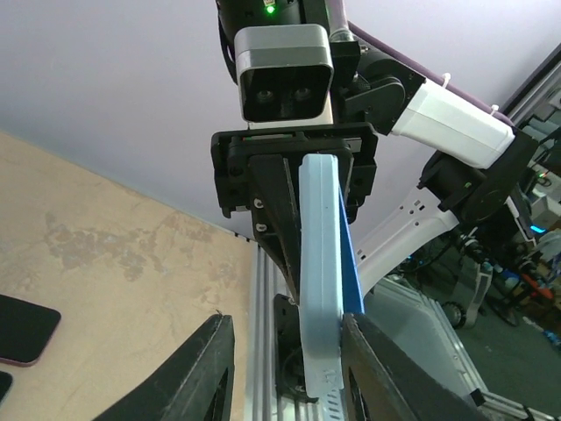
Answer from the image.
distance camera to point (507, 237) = 167 cm
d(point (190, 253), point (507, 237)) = 165 cm
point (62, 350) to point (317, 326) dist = 41 cm
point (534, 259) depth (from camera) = 194 cm
